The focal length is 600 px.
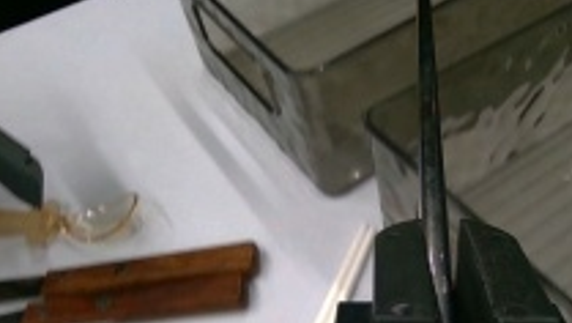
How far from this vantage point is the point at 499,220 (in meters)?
0.258

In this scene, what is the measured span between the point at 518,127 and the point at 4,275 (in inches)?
9.98

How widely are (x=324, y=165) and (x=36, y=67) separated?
0.803ft

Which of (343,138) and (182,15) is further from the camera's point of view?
(182,15)

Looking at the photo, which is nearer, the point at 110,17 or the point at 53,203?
the point at 53,203

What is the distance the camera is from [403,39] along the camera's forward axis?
25.1cm

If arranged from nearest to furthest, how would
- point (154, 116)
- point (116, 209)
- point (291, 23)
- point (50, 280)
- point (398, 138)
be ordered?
point (398, 138) → point (50, 280) → point (116, 209) → point (154, 116) → point (291, 23)

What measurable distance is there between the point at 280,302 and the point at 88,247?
105mm

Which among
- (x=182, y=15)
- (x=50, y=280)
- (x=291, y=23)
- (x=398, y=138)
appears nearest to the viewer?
(x=398, y=138)

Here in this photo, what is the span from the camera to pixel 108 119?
37.4 centimetres

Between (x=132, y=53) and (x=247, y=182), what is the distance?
154mm

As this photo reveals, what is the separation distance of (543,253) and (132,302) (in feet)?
0.585

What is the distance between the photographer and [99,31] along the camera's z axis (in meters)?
0.447

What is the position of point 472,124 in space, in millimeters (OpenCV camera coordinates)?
(81, -16, 251)

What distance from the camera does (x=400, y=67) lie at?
0.260 metres

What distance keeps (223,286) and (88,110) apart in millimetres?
175

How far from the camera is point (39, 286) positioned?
0.284 m

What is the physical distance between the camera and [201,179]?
32.2cm

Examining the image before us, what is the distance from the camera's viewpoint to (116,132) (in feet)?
1.196

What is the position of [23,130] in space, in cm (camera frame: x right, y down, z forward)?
(-15.3, -1.7, 38.4)

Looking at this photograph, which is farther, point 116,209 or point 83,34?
point 83,34

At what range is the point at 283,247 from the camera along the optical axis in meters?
0.277

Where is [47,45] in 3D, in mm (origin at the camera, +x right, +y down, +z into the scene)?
(-159, -77, 446)
